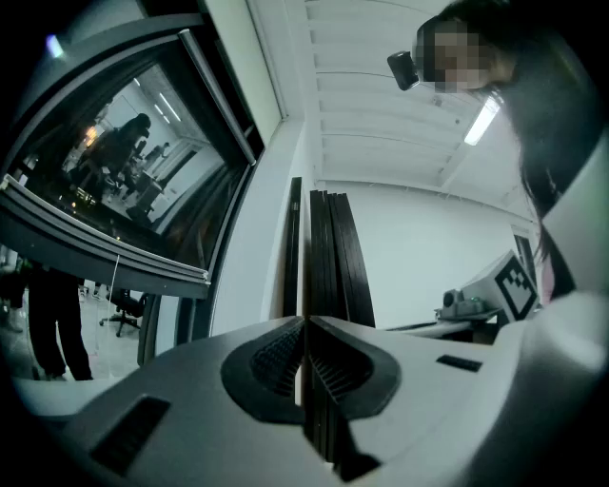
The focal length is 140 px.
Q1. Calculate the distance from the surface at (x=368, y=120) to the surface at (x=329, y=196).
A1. 123.8 centimetres

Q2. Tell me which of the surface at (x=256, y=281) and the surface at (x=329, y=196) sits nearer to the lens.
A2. The surface at (x=256, y=281)

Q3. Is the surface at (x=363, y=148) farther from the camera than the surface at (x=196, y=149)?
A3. Yes

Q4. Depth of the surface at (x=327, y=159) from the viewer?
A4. 186.6 centimetres

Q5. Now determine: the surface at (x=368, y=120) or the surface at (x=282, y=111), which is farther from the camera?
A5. The surface at (x=368, y=120)

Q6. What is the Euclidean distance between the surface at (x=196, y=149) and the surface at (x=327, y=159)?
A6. 177.9 centimetres

